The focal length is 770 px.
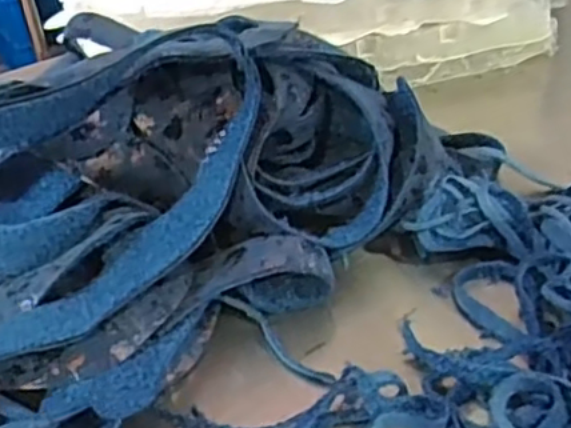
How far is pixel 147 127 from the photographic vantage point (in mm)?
531

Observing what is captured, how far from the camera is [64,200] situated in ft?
1.82

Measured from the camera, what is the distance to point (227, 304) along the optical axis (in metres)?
0.51

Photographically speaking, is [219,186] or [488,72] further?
[488,72]

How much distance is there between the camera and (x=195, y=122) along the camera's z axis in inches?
20.53

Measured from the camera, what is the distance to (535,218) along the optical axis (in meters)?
0.51

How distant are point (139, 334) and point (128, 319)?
0.034 feet

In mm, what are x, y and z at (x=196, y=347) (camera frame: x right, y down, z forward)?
(-54, 81, 481)

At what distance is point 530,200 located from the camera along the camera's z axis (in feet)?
1.81

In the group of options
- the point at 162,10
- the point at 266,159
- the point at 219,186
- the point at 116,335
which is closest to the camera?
the point at 116,335

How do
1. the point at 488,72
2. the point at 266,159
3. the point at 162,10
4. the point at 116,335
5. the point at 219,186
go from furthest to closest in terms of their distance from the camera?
the point at 488,72 → the point at 162,10 → the point at 266,159 → the point at 219,186 → the point at 116,335

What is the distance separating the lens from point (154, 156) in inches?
20.45

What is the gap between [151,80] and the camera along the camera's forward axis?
54.3cm

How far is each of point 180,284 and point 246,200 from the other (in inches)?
2.62

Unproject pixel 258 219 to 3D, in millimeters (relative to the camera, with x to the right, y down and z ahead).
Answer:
(-17, 3, 493)

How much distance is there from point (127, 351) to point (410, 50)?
1.336 feet

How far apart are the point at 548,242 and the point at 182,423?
251 mm

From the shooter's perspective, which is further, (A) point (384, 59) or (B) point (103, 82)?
(A) point (384, 59)

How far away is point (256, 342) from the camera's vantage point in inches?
19.23

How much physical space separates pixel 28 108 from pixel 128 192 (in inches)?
3.74

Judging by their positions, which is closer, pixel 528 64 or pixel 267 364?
pixel 267 364

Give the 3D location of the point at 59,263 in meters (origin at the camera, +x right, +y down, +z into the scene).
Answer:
(-0.132, 0.028, 0.465)

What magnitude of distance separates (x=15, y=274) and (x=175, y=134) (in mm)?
135
